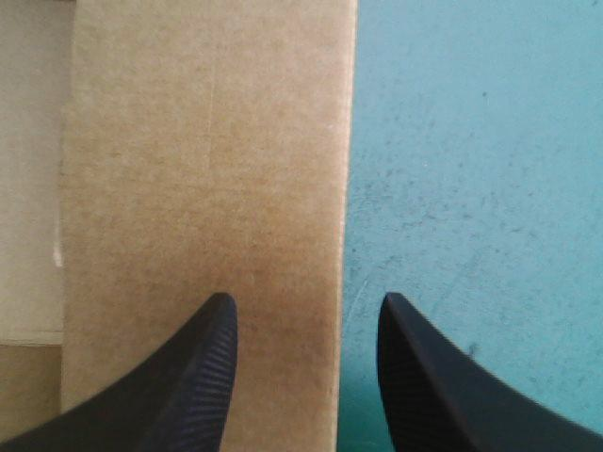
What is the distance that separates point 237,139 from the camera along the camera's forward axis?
139mm

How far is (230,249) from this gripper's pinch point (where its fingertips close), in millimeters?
34

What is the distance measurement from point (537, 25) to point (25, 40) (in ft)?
0.88

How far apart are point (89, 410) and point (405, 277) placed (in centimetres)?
20.5

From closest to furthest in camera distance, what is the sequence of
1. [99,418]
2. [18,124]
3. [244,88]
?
[99,418] → [244,88] → [18,124]

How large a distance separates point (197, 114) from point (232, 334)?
66 mm

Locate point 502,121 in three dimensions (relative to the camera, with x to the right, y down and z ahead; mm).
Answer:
(111, -45, 258)

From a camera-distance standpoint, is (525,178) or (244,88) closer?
(244,88)

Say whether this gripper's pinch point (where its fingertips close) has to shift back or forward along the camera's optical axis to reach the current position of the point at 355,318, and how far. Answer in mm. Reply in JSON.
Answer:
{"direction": "forward", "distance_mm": 130}

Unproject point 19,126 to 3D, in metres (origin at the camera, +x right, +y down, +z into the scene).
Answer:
(-0.139, -0.038, 0.232)

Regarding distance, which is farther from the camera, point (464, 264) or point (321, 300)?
point (464, 264)

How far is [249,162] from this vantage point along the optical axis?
0.457 ft

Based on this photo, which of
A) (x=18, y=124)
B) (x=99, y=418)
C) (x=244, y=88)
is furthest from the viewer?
(x=18, y=124)

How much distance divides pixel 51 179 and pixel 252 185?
0.14m

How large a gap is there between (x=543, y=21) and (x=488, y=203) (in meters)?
0.10

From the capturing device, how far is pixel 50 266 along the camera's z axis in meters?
0.23

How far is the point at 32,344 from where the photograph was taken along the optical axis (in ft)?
0.77

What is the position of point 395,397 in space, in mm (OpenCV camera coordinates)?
(21, 43, 104)

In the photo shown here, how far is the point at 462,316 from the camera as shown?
0.26 meters

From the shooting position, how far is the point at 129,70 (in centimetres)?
14.1

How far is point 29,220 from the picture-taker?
23.4 cm

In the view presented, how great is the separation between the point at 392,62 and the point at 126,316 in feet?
0.61

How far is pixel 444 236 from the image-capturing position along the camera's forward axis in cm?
25.6

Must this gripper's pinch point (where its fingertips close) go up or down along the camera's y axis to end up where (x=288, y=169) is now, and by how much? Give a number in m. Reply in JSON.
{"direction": "up", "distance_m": 0.042}

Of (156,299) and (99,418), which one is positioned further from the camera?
(156,299)

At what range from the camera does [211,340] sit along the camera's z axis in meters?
0.09

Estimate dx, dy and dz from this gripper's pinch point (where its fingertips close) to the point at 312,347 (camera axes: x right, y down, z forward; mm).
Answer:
(2, 11, 18)
